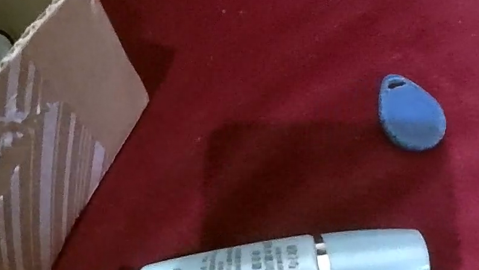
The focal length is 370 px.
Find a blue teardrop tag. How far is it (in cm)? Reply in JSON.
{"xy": [412, 117], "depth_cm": 13.4}
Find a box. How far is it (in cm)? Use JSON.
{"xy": [3, 182], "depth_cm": 8.5}
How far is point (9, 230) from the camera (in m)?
0.093
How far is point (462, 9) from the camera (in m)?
0.162
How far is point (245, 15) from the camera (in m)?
0.160
